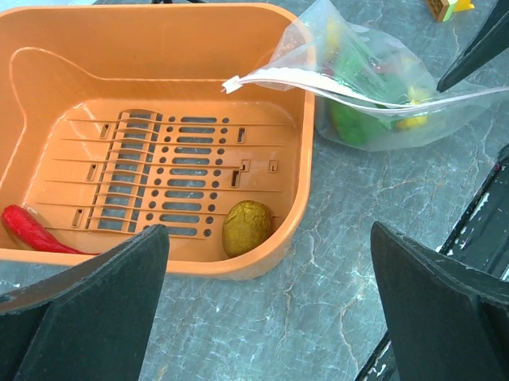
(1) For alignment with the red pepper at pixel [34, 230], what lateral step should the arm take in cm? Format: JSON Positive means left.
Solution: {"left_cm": 27.3}
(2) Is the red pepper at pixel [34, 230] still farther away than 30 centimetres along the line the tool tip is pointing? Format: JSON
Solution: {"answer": false}
